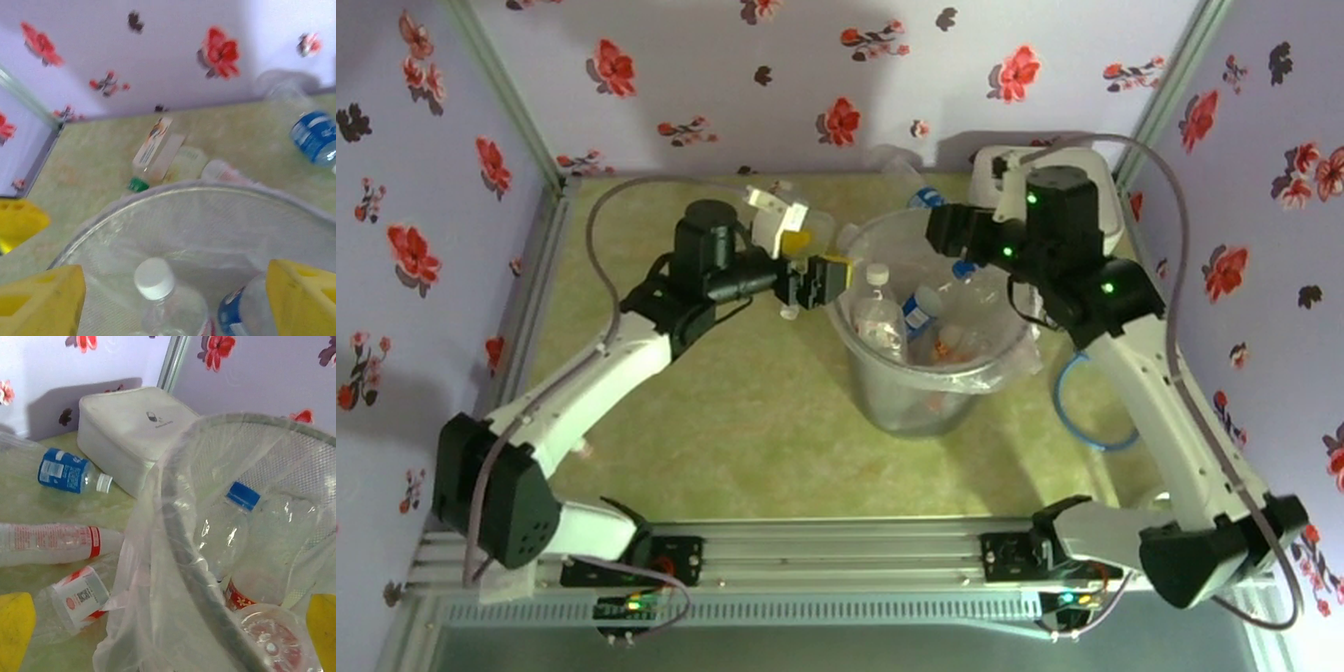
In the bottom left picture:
So how far away from us is the white box at (131,434) in this picture? Give it in cm. Leave out the unit.
=> 50.1
Please compare pixel (145,412) and pixel (0,528) and say which is nearer to the camera.
=> pixel (0,528)
depth from camera for pixel (19,545)
Give it in cm. Leave out the unit.
=> 33.0
Who's farther from the camera here, pixel (0,628) or pixel (325,441)?
=> pixel (325,441)
For this image, determine the depth of pixel (68,437). Give it in cm. Leave out the unit.
=> 58.2
Distance between pixel (325,441) and the white box at (131,434) please
Give it in cm. Leave out the unit.
=> 32.9
